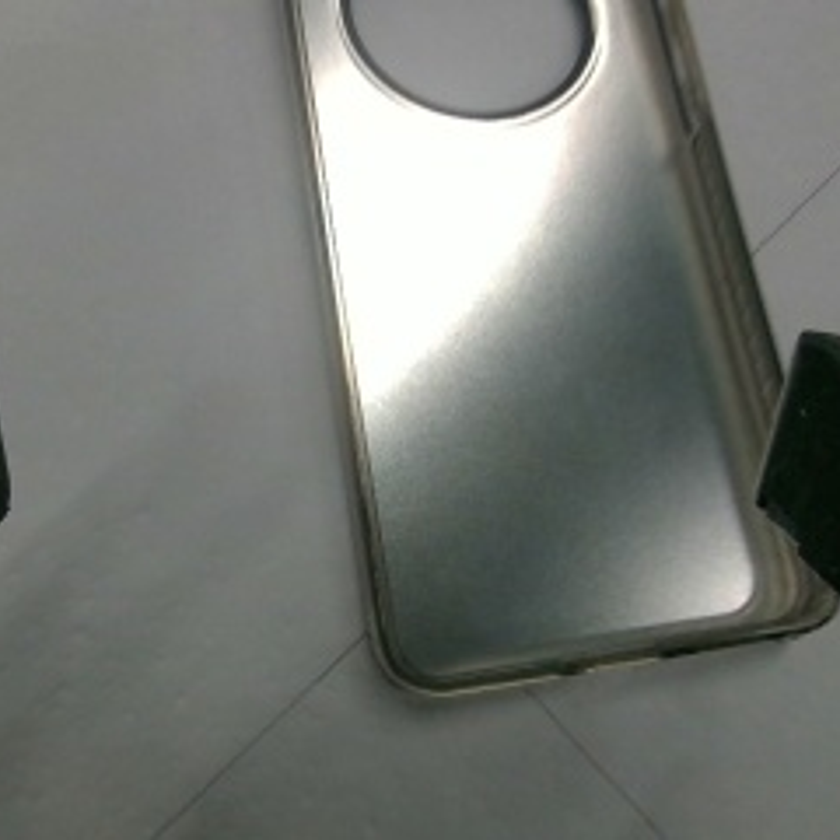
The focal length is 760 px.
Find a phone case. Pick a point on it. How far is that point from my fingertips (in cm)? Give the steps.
Where the fingertips would meet: pixel (366, 387), depth ≈ 10.8 cm
Phone case: pixel (544, 369), depth ≈ 13.8 cm
Forward = object depth - fingertip depth = 13.8 - 10.8 = 3.0 cm
Right of the fingertips ≈ 3.4 cm
Down from the fingertips ≈ -0.5 cm
Total distance = √(forward² + right² + down²) = √(3.0² + 3.4² + (-0.5)²) = 4.6 cm
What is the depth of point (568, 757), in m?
0.12
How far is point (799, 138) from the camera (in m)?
0.15
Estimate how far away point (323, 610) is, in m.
0.12
